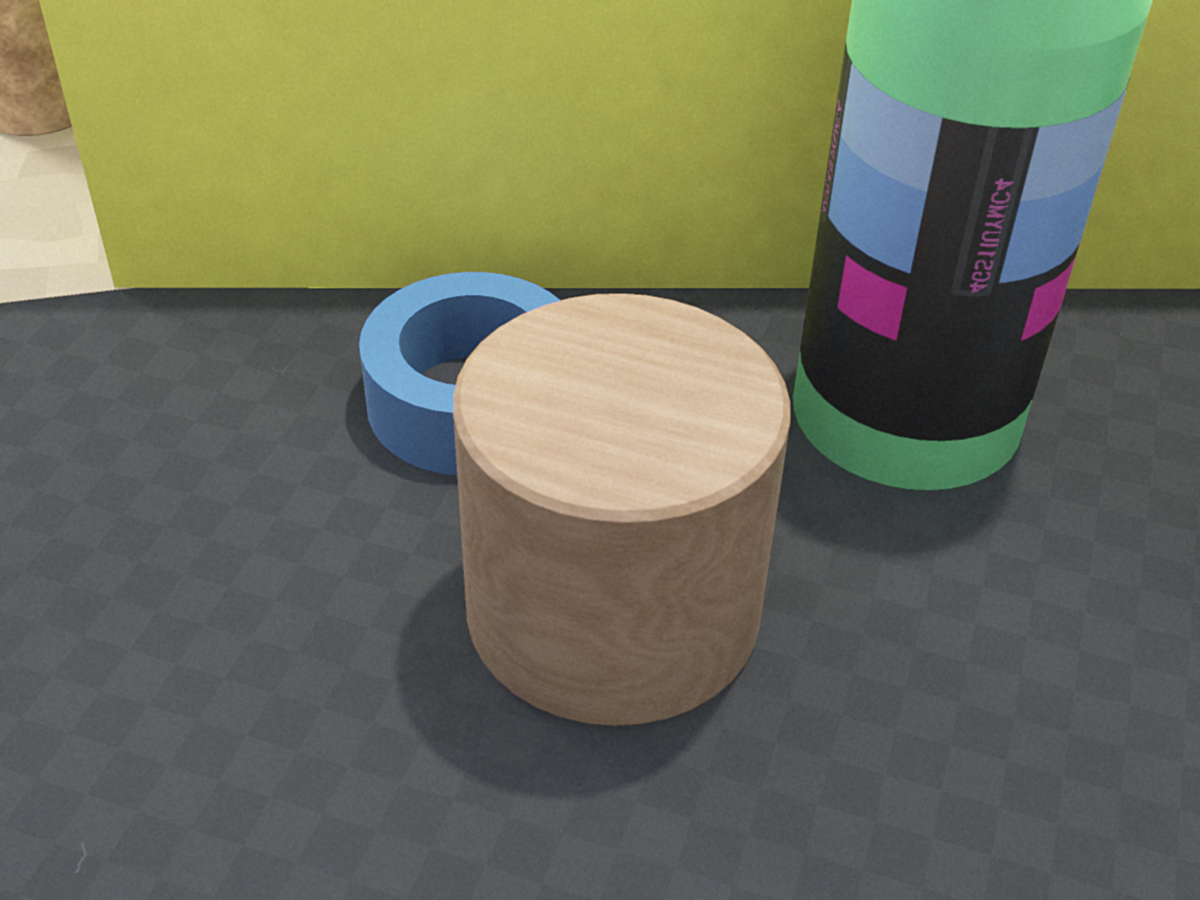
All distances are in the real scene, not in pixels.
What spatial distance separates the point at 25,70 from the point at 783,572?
10.10 inches

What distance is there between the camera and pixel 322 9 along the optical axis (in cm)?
32.3

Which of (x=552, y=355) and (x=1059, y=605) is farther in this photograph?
(x=1059, y=605)

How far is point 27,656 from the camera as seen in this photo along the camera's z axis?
29.1 centimetres

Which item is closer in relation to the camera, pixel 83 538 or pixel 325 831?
pixel 325 831

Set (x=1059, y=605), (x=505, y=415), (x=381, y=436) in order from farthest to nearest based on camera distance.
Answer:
(x=381, y=436) → (x=1059, y=605) → (x=505, y=415)

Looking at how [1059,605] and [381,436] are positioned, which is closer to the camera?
[1059,605]

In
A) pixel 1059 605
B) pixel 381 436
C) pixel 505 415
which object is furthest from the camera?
pixel 381 436

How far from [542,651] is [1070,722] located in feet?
0.338

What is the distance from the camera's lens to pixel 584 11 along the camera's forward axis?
12.81 inches

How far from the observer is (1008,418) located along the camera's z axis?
0.321m

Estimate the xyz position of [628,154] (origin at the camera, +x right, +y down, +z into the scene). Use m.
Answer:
(0.007, -0.070, 0.351)

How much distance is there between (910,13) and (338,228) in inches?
6.28

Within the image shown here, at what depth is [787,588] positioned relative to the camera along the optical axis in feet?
1.008

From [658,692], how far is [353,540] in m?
0.079

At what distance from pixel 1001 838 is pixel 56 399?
0.229 m

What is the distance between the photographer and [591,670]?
0.882 ft

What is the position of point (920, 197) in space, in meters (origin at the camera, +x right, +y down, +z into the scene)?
(0.060, -0.048, 0.279)

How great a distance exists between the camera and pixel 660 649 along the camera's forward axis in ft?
0.872

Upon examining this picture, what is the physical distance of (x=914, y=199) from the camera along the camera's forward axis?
0.919 ft

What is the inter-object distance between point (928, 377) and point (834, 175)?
4.6 centimetres

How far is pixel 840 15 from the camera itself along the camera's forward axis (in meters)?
0.327

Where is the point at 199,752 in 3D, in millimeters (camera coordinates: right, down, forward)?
(-75, 56, 275)
